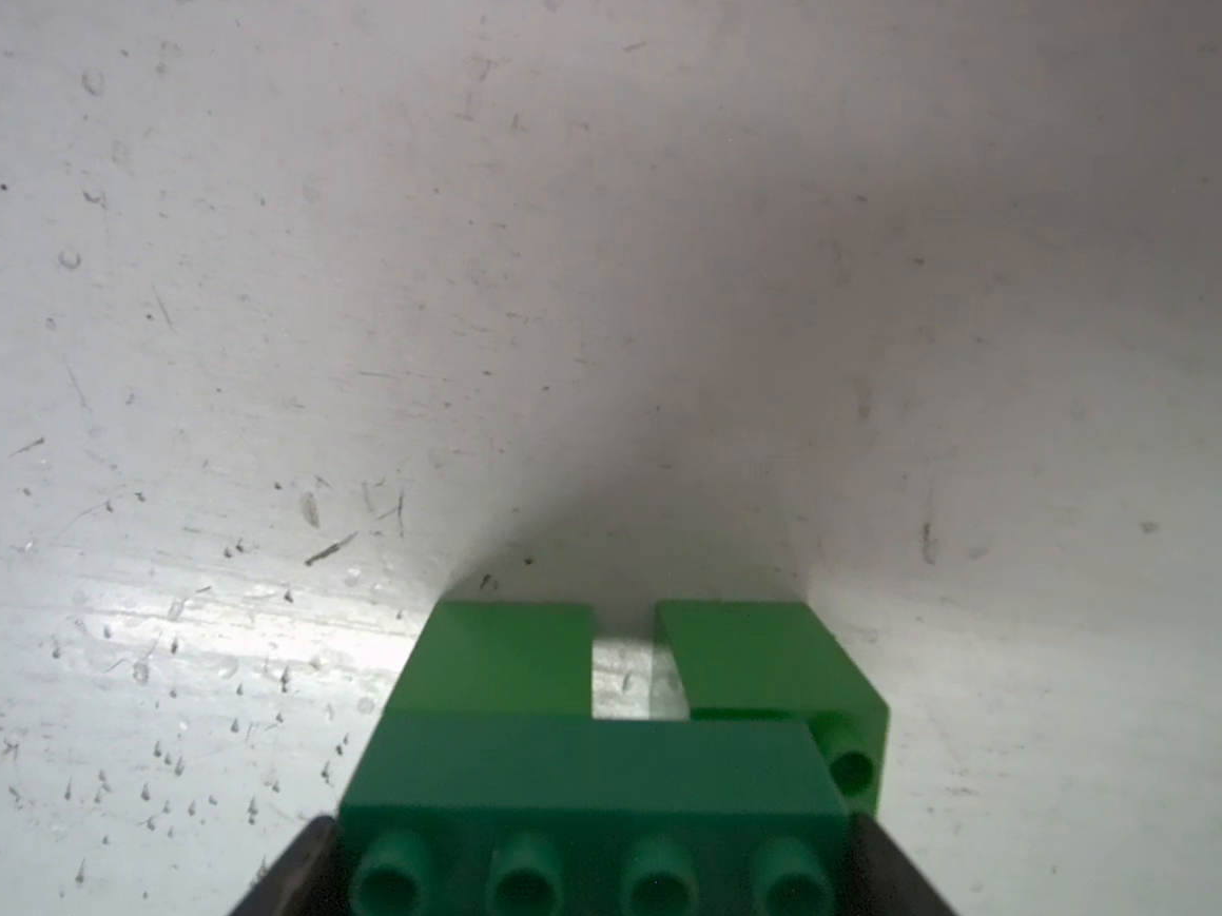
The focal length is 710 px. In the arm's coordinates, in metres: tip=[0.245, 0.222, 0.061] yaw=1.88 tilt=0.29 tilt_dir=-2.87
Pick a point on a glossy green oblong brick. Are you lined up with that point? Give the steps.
Glossy green oblong brick: pixel (595, 774)
Where the gripper would land: (596, 852)
Offset right in the image ≈ -0.001 m
Offset up in the image ≈ 0.014 m
Image right, in the arm's axes = (cos(yaw), sin(yaw)) = (cos(1.88), sin(1.88)) = (-0.304, 0.953)
Image up, in the arm's axes = (-sin(yaw), cos(yaw)) = (-0.953, -0.304)
Move = offset right × image right + offset up × image up = -0.001 × (-0.304, 0.953) + 0.014 × (-0.953, -0.304) = (-0.013, -0.005) m
Goal = tip + move = (0.245, 0.222) + (-0.013, -0.005) = (0.232, 0.217) m
Length of the move = √((-0.013)² + (-0.005)²) = 0.014 m
Lined up (within 0.02 m)? 0.014 < 0.02, so yes
